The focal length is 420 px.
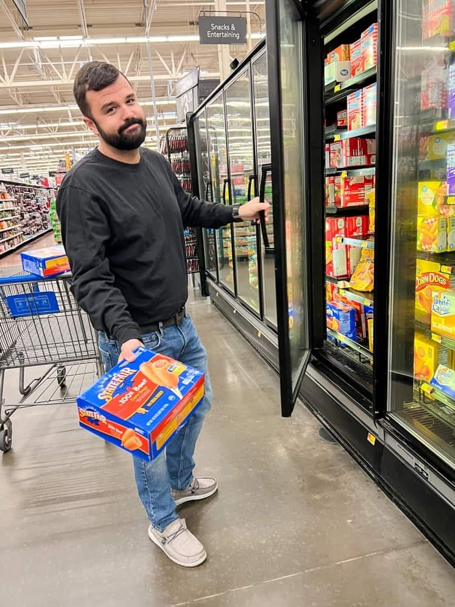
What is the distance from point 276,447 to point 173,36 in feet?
36.2

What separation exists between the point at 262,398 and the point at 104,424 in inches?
80.2

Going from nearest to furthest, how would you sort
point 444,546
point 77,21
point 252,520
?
point 444,546 < point 252,520 < point 77,21

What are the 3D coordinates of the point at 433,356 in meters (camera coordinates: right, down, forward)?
(1.00, 0.26, 2.02)

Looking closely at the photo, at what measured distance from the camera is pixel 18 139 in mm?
22667

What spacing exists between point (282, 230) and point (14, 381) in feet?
11.1

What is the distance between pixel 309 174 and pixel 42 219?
84.9 ft

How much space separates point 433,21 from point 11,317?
2.72m

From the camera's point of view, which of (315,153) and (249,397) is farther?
(249,397)

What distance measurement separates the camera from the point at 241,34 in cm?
603

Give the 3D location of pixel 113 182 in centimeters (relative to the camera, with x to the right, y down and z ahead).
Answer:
(-43, -45, 157)

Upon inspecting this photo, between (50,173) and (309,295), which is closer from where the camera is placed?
(309,295)

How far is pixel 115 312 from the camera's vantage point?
145cm

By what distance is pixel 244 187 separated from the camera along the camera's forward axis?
4.62 metres

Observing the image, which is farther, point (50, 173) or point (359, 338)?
point (50, 173)

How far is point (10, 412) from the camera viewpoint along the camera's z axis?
281cm

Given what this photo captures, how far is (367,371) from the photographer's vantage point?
254cm

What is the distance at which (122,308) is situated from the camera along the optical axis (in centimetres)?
148

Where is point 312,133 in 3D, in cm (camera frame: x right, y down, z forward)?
(50, -101, 249)

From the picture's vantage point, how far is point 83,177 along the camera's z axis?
4.94ft

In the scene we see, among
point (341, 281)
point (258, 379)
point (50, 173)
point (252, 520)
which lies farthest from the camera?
point (50, 173)

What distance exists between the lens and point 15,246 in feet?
52.5

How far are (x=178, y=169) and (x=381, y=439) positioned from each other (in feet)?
17.9
